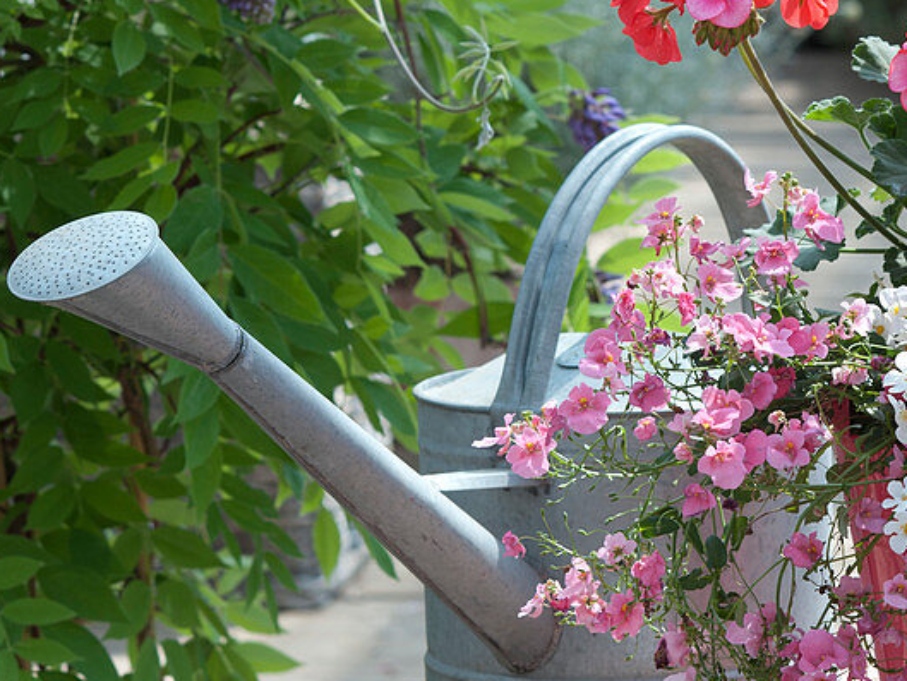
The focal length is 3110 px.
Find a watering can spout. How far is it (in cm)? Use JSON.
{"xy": [292, 415], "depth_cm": 152.3}
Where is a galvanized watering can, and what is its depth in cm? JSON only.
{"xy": [456, 412], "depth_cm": 170.9}
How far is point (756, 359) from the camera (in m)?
1.490
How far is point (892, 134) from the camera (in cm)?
151.7
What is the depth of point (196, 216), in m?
1.736
